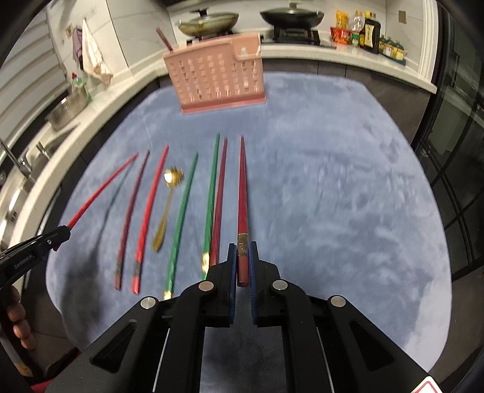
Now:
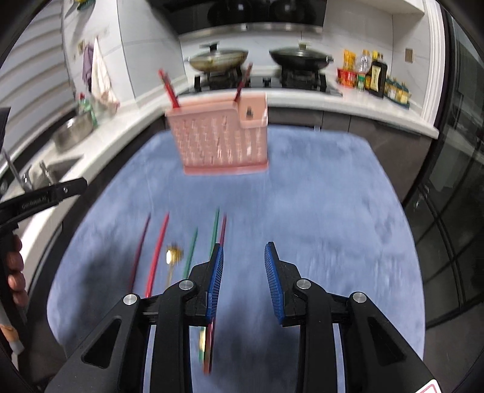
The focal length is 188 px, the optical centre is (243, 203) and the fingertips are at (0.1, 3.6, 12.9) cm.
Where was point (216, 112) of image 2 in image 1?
[211, 47]
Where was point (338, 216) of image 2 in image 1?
[341, 135]
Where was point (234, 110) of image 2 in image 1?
[229, 44]
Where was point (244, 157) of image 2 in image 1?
[242, 90]
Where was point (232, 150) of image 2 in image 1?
[229, 85]
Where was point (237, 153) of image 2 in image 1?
[234, 87]
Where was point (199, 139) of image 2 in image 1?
[196, 76]
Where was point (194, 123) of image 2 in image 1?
[190, 61]
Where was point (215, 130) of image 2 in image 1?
[211, 67]
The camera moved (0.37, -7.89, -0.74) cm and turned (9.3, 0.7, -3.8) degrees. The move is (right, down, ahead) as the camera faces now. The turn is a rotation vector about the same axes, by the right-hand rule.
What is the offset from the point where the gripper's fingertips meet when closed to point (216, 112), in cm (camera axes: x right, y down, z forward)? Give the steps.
Match in image 1: (211, 47)
Lens distortion: too large to triangulate
Depth by eye ≈ 28.8 cm
Right of the camera ≈ -4.6 cm
Down from the camera ≈ -15.4 cm
Offset = (right, down, depth) - fingertips = (-4.6, -15.4, 28.8) - (0.1, 3.6, 12.9) = (-4.7, -19.0, 15.9) cm
Would closing now pinch that exact spot? no
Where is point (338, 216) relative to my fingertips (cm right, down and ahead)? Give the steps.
Match in image 1: (341, 135)
Lens distortion: too large to triangulate
Depth by eye ≈ 28.6 cm
Right of the camera ≈ 16.0 cm
Down from the camera ≈ 2.2 cm
Offset = (right, down, depth) - fingertips = (16.0, 2.2, 28.6) - (0.1, 3.6, 12.9) = (15.9, -1.4, 15.7) cm
Would closing now pinch that exact spot? no
